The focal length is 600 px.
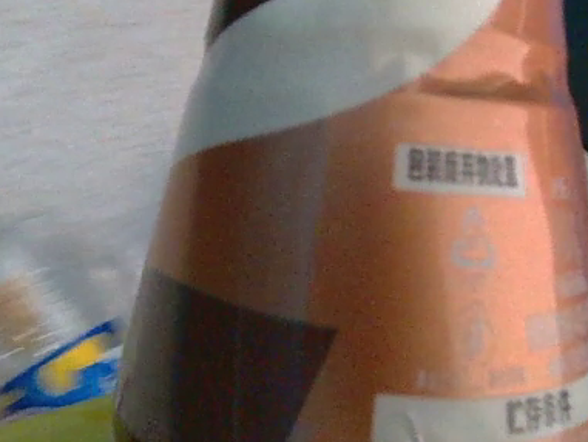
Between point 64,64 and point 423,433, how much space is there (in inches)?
14.26

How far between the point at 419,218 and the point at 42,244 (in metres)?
0.300

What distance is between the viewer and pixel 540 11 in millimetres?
59

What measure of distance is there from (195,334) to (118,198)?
1.008ft

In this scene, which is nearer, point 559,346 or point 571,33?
point 559,346

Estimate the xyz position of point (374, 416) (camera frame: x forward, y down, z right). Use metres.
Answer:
(0.052, 0.017, 0.007)

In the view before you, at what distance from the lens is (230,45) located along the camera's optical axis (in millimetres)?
62

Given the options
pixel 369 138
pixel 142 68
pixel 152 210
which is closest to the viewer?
pixel 369 138

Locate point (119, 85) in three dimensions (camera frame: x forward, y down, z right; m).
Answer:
(0.379, -0.085, -0.108)

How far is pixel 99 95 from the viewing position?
0.368 meters

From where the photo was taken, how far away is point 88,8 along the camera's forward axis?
38.7 centimetres

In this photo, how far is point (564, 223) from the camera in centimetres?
5.8

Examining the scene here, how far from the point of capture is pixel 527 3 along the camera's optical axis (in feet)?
0.190

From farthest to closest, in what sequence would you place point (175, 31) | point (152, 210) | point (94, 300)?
point (175, 31) → point (152, 210) → point (94, 300)

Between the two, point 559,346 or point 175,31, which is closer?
point 559,346

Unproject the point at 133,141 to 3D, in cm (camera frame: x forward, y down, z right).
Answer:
(37.0, -4.9, -9.7)

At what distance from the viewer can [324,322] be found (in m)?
0.053

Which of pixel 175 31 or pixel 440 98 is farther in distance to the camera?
pixel 175 31

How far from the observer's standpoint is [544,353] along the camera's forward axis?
54mm

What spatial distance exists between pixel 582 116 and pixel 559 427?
0.709 meters

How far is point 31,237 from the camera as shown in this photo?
0.317 m
